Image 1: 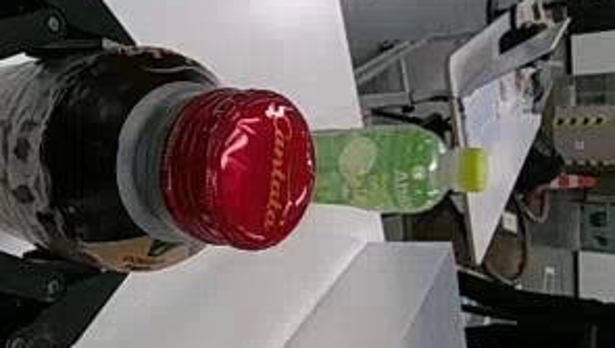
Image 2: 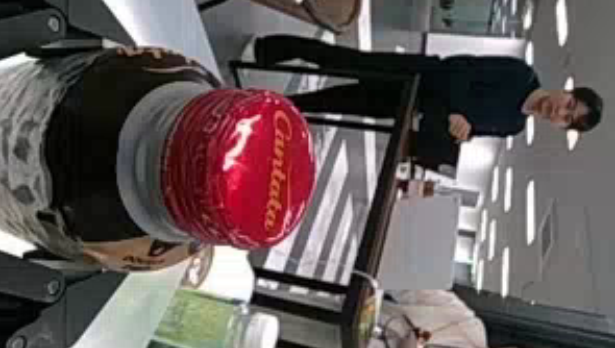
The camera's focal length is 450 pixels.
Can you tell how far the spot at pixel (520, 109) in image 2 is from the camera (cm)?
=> 195.6cm.
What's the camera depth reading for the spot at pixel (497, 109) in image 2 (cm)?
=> 194.1cm.
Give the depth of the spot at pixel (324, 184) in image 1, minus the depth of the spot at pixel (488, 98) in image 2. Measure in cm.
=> -158.1cm.
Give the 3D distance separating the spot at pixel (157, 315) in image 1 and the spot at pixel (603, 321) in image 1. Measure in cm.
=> 207.1cm.
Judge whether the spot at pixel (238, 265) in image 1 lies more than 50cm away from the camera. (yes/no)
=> No.
